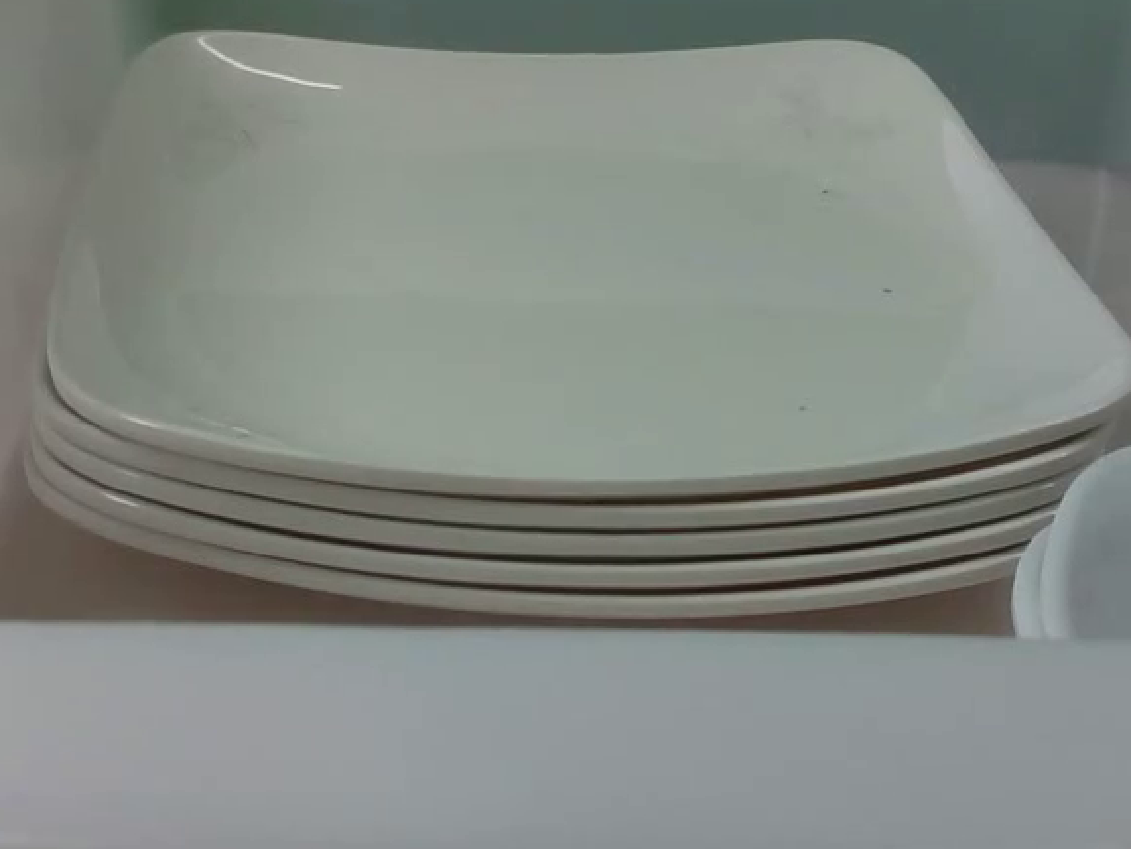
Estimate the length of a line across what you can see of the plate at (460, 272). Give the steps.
Actual size ≈ 23.5 cm
Edges: (64, 261), (1075, 275)
Apparent size = √((1075 - 64)² + (275 - 261)²) = 1011 px
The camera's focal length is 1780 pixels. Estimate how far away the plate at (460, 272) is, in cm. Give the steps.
Depth = focal length × actual size / apparent size = 1780 × 23.5 / 1011 = 41.4 cm
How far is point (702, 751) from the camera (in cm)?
14.8
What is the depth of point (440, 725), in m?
0.151
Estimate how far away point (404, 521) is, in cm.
34.6
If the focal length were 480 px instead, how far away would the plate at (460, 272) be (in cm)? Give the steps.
Depth = focal length × actual size / apparent size = 480 × 23.5 / 1011 = 11.2 cm
